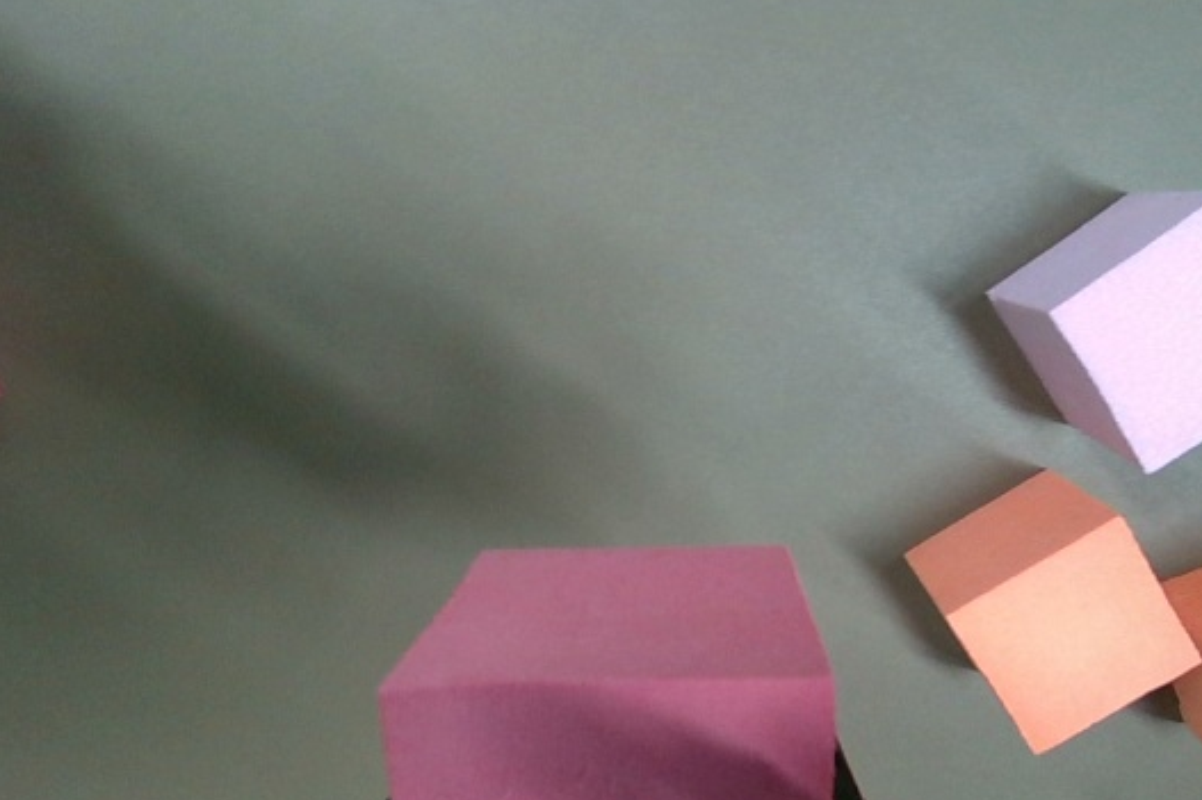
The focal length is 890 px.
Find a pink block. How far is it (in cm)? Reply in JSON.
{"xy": [610, 716], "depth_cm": 11.1}
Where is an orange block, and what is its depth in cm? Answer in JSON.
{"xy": [1041, 580], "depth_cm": 26.9}
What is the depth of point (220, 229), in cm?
30.9
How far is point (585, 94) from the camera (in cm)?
29.7
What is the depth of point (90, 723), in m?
0.352
